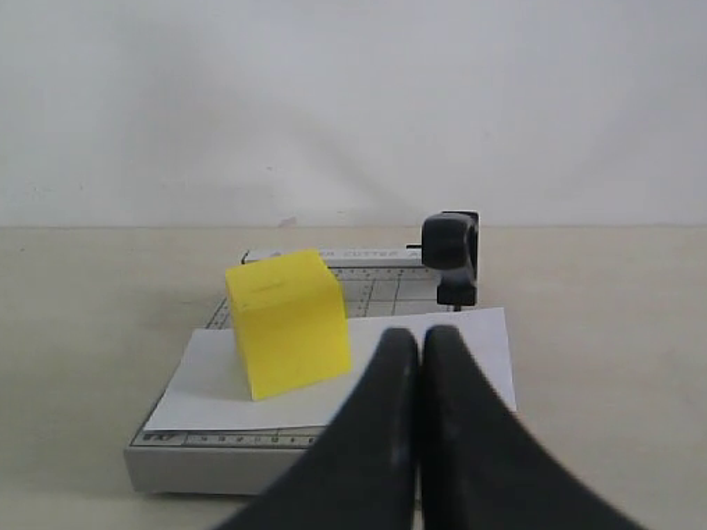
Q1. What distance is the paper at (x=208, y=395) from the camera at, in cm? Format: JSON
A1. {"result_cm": 41.5}

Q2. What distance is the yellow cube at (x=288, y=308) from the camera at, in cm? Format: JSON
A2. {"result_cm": 39.9}

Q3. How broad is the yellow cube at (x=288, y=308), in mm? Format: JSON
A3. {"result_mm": 64}

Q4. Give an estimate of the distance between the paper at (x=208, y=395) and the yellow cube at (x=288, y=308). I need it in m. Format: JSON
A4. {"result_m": 0.077}

